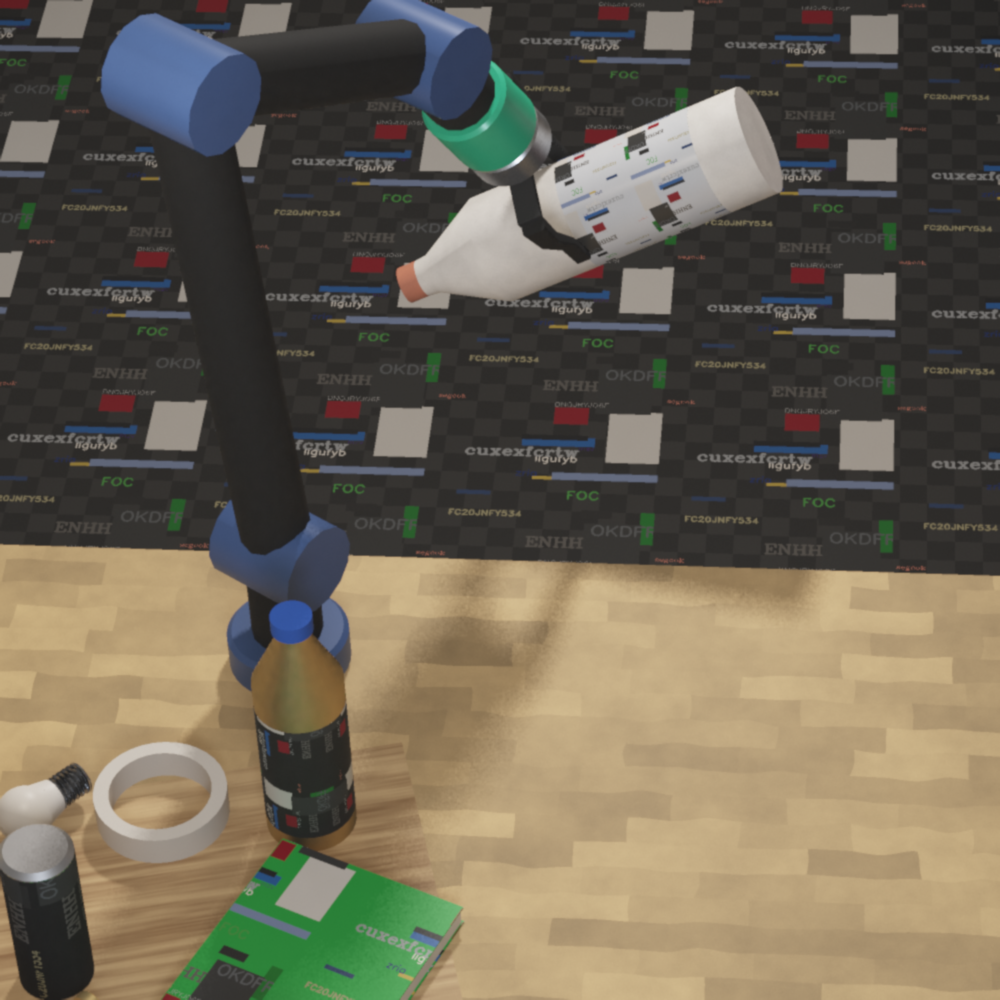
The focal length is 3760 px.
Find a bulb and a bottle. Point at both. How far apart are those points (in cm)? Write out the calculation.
Bulb: at (43, 799), depth ≈ 273.5 cm
Bottle: at (607, 202), depth ≈ 290.2 cm
Difference in the image plane ≈ 61.0 cm
Depth difference = 290.2 - 273.5 = 16.7 cm
Total distance = √(difference in the image plane² + depth difference²) = √(61.0² + 16.7²) = 63.2 cm
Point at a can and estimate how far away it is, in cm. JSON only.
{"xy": [46, 912], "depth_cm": 257.3}
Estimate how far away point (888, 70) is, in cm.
451.6
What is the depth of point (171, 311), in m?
4.231
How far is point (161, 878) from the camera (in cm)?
272.2
